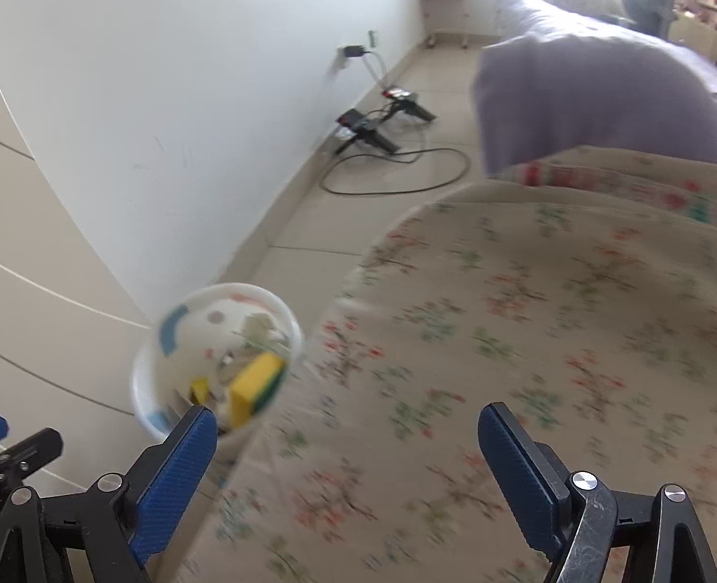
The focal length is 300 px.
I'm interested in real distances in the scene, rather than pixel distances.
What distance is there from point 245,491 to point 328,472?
62mm

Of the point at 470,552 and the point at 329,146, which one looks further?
the point at 329,146

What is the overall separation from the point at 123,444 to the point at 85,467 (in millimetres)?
78

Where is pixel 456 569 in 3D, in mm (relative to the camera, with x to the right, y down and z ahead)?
(61, 168, 149)

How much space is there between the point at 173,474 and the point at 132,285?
55.4 cm

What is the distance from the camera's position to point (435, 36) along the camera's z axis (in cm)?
221.9

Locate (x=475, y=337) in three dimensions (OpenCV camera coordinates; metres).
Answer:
(0.091, 0.035, 0.251)

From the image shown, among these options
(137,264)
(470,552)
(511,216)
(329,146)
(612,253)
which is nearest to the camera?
(470,552)

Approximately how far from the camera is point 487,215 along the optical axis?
27.9cm

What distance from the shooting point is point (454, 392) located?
227 mm

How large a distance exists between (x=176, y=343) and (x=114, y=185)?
11.95 inches

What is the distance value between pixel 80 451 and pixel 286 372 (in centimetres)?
33.2

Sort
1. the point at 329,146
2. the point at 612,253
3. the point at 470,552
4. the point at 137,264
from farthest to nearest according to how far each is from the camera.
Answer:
1. the point at 329,146
2. the point at 137,264
3. the point at 612,253
4. the point at 470,552

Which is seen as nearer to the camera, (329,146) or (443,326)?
(443,326)

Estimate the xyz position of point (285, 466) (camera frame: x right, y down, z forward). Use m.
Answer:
(-0.050, 0.121, 0.209)

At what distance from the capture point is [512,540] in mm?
154

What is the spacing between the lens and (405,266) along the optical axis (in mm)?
307

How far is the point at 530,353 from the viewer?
23.3 cm

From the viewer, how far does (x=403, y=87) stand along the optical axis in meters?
1.60

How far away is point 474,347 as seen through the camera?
0.808 ft

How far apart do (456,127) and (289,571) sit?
1.39 metres

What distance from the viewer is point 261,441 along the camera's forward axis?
0.22m
